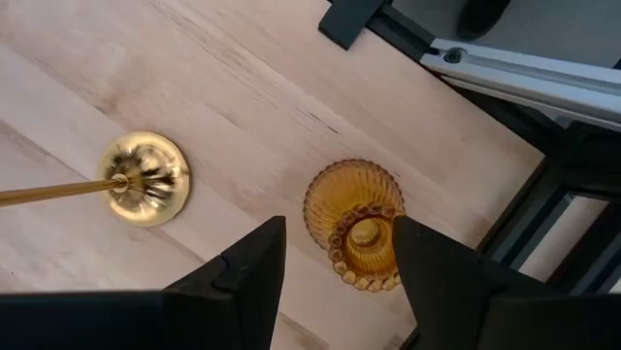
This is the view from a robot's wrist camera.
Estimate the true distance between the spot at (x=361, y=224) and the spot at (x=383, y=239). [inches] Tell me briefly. Best guess: 0.5 in.
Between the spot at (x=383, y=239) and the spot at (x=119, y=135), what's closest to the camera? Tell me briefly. The spot at (x=383, y=239), it seems.
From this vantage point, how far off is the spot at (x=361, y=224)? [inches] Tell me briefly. 5.7 in from the camera.
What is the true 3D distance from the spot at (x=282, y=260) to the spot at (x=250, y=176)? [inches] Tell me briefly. 5.2 in or so.
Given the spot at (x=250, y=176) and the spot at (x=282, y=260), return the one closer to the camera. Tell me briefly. It looks like the spot at (x=282, y=260) is nearer.
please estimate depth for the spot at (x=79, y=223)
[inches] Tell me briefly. Close to 9.1 in.
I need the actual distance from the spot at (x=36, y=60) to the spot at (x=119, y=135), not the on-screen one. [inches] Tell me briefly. roughly 3.1 in
